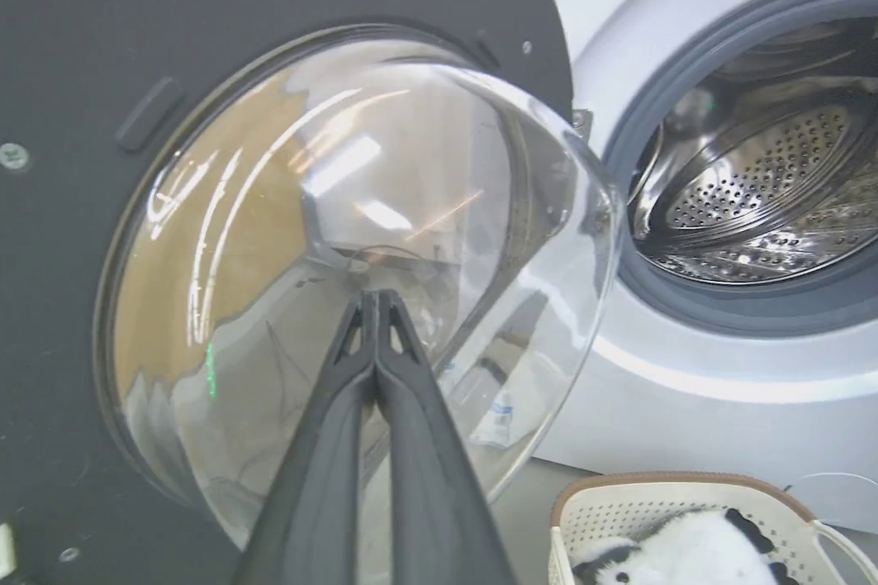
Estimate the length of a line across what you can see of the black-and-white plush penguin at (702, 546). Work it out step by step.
Physical span: about 20.5 cm
Edges: (582, 546), (773, 546)
Span in the image = 773 - 582 = 191 px
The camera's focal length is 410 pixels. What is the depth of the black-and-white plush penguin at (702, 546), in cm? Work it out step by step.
Depth = focal length * physical span / span in the image = 410 * 20.5 / 191 = 44.0 cm
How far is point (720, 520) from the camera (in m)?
0.45
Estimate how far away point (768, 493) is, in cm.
44.1
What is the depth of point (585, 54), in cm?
34.3
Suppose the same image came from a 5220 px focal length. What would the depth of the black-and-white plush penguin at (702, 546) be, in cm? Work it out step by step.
Depth = focal length * physical span / span in the image = 5220 * 20.5 / 191 = 560.3 cm
